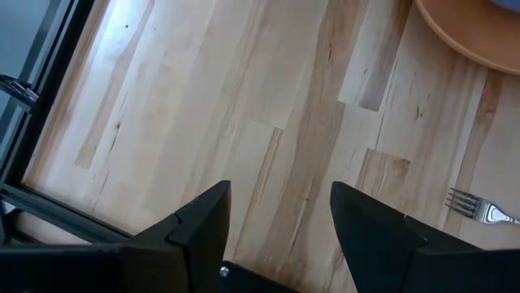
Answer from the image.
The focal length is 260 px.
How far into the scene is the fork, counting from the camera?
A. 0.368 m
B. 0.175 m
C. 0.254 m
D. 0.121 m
C.
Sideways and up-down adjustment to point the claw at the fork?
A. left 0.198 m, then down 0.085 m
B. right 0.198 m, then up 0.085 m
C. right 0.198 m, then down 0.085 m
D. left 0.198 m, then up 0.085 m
C.
